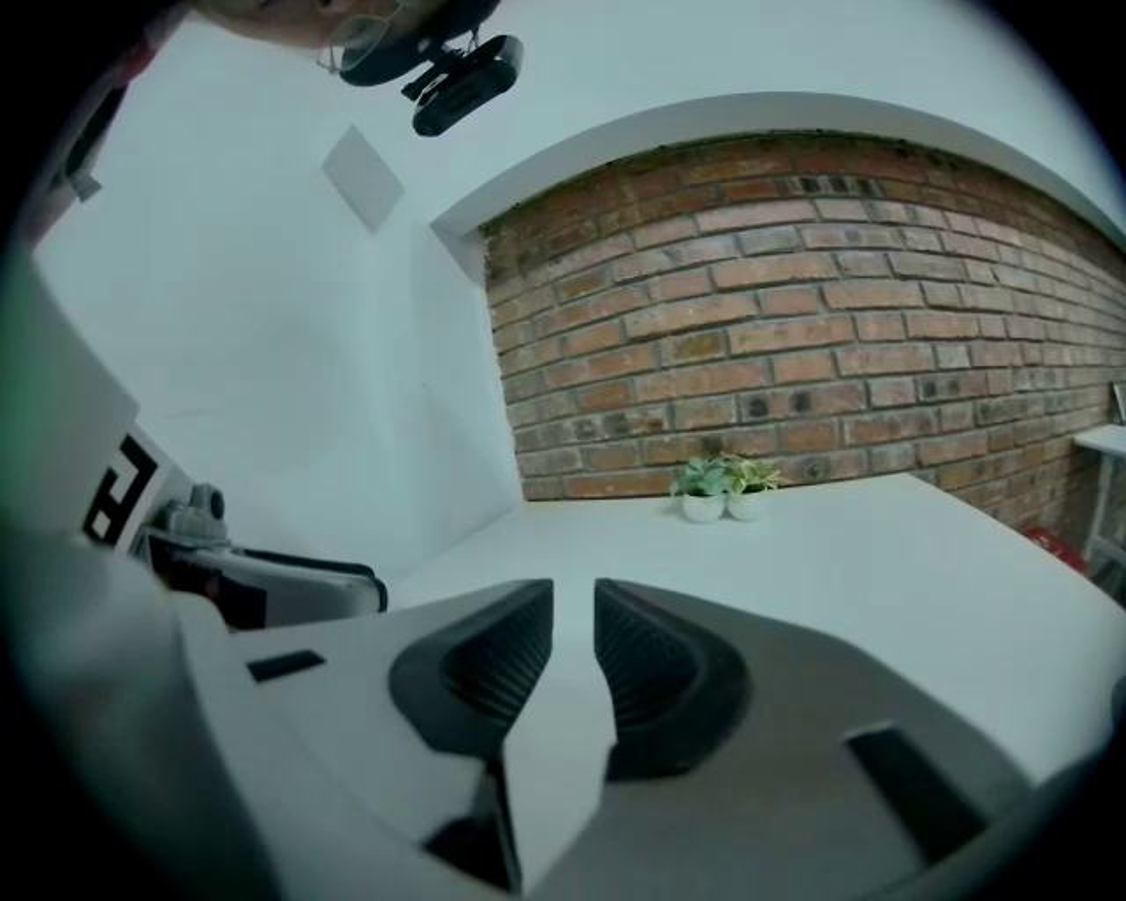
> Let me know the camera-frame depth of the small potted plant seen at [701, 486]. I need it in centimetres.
34 cm.
